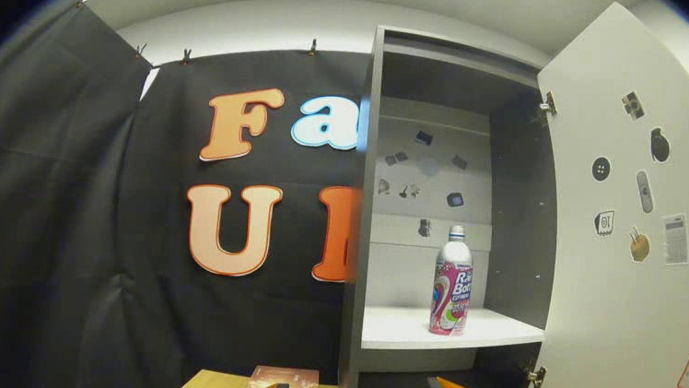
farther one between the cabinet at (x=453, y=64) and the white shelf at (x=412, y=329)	The cabinet.
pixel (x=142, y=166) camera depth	85.4 centimeters.
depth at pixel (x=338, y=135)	92.1 centimeters.
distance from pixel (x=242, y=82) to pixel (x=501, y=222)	96.8 centimeters.
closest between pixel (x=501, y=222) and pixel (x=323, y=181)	Pixel (x=501, y=222).
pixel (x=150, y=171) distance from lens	85.3 centimeters.
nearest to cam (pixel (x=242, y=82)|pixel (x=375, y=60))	Pixel (x=375, y=60).
